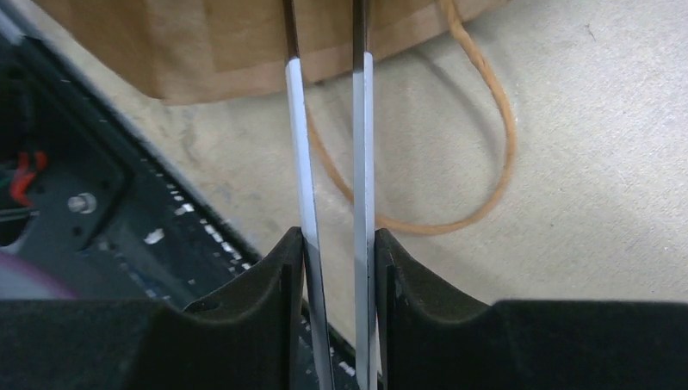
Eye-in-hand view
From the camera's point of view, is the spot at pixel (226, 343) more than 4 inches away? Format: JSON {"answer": false}
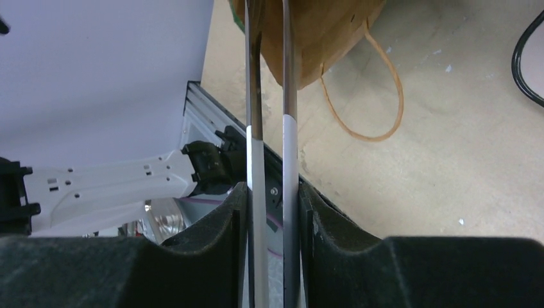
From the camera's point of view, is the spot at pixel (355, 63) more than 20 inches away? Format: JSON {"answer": false}
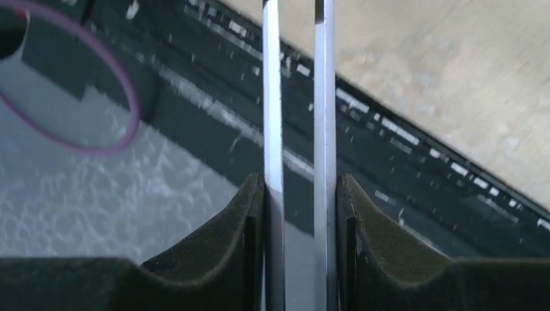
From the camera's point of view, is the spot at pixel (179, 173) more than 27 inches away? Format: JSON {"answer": false}
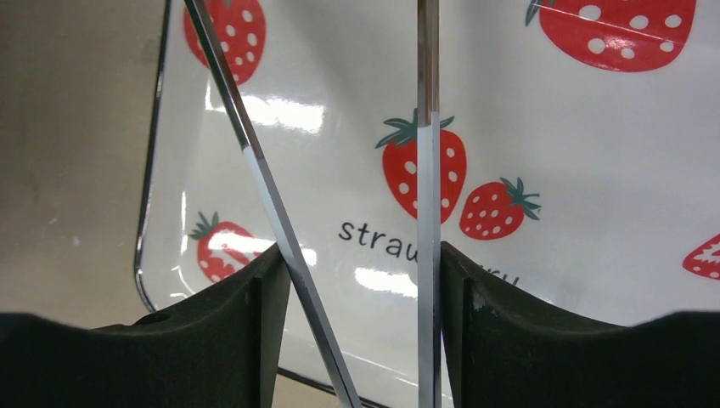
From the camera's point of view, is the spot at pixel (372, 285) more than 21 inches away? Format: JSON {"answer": false}
